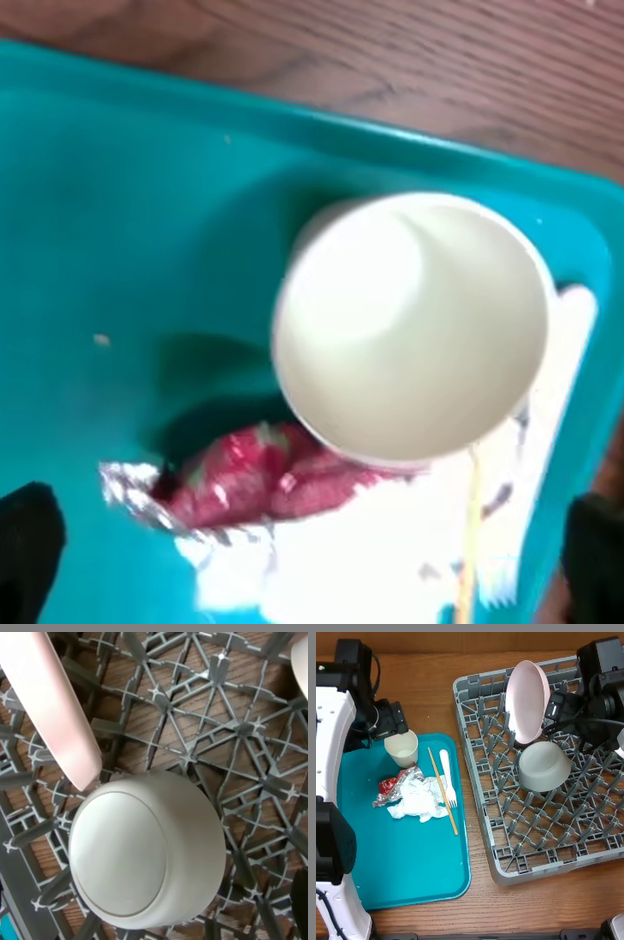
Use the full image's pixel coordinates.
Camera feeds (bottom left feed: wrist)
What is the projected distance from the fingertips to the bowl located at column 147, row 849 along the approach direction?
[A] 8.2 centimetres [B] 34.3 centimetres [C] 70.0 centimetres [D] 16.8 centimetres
A
